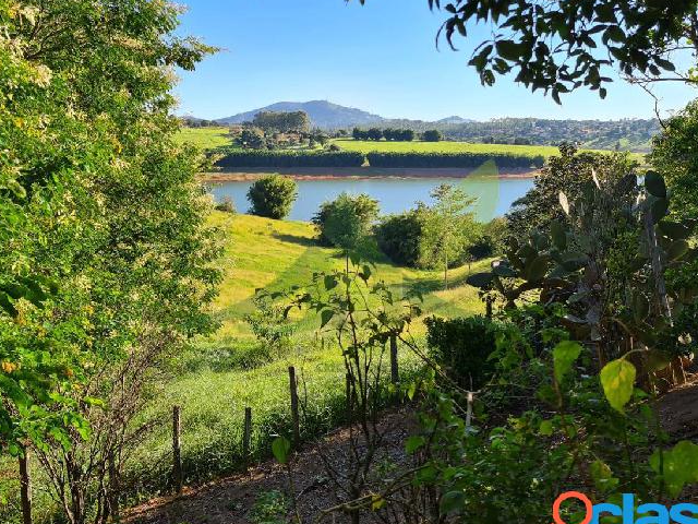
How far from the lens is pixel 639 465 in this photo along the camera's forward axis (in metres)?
1.61

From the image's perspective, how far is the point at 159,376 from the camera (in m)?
9.86

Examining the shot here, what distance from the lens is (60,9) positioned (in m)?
10.3

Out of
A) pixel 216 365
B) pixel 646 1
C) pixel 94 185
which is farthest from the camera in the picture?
pixel 216 365

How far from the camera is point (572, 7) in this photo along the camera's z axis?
2465 millimetres

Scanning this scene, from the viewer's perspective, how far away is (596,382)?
6.82 feet

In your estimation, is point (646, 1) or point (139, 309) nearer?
point (646, 1)

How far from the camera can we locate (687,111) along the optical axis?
15257 mm

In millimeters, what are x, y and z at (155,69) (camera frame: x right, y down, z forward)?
(-5213, -5178, 14454)

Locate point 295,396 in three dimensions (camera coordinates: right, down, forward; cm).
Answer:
(-96, 238, 951)

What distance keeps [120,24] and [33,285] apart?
10262 mm

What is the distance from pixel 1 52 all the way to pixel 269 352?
55.1 ft

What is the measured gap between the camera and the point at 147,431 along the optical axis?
28.6ft

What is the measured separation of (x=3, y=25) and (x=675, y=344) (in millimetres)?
8442

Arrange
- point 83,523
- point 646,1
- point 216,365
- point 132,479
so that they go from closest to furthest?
1. point 646,1
2. point 83,523
3. point 132,479
4. point 216,365

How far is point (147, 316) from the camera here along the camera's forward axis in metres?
11.0

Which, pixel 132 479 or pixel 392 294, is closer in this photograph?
pixel 392 294

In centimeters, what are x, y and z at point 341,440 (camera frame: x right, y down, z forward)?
(-13, 317, 958)

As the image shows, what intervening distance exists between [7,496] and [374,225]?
33.6 metres

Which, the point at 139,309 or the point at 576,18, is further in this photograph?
the point at 139,309

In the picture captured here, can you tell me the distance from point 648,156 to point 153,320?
19.0 m

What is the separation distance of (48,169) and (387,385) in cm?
408

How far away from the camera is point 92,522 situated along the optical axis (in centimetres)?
830
